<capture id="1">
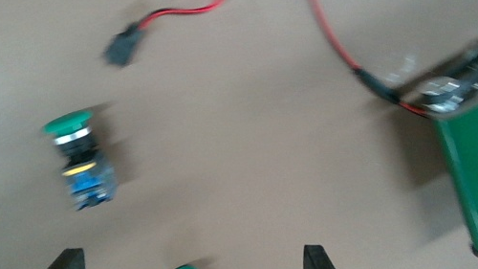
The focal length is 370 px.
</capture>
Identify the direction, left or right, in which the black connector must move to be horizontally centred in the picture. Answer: right
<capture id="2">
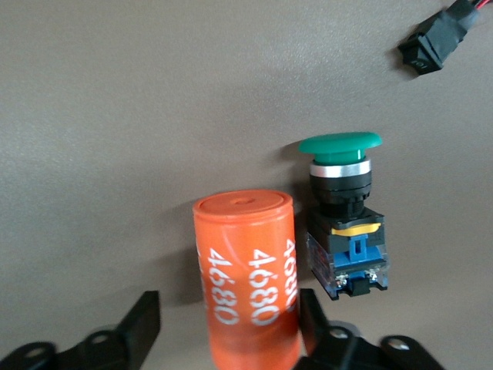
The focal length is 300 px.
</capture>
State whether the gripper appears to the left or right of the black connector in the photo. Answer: left
